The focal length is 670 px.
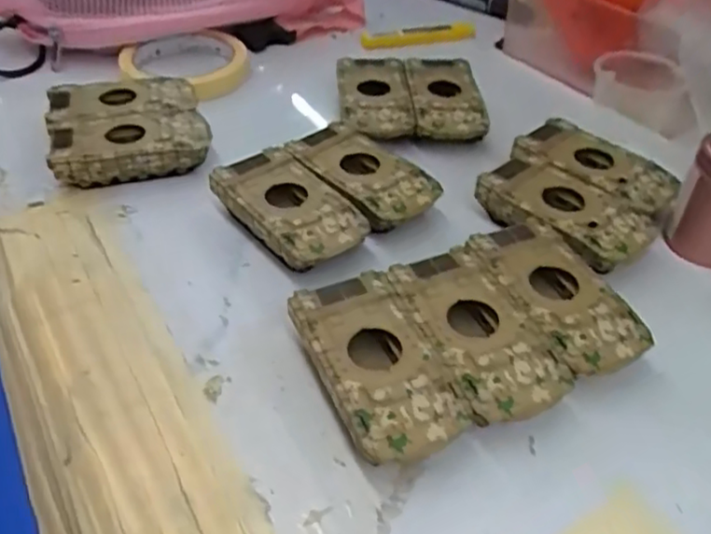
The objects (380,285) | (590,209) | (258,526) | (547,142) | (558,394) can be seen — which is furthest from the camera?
(547,142)

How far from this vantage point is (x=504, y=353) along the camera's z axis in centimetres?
29.6

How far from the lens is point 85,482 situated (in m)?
0.27

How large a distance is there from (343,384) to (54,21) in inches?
16.63

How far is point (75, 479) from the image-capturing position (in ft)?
0.90

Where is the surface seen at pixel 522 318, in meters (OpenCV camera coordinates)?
(0.078, 0.024, 0.313)

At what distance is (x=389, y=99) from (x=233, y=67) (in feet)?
0.43

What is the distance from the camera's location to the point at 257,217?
36.8cm

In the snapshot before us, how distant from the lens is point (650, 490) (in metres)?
0.28

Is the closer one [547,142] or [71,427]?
[71,427]

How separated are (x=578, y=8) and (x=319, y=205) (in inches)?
10.81

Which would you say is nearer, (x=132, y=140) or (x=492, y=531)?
(x=492, y=531)

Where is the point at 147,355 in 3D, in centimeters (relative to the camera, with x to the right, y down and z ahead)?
(-9.8, 4.1, 31.4)

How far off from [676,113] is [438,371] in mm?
287

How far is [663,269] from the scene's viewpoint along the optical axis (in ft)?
1.23

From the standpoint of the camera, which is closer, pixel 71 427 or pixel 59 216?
pixel 71 427

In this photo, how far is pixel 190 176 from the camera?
16.93 inches

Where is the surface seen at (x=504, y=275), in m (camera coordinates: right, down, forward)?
(0.075, 0.004, 0.335)

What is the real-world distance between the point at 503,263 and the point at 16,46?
454mm

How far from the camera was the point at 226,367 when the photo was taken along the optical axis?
32.1 cm

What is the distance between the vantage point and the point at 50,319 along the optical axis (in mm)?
331

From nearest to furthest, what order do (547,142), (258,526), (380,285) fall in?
1. (258,526)
2. (380,285)
3. (547,142)

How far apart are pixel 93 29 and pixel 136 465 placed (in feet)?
1.26
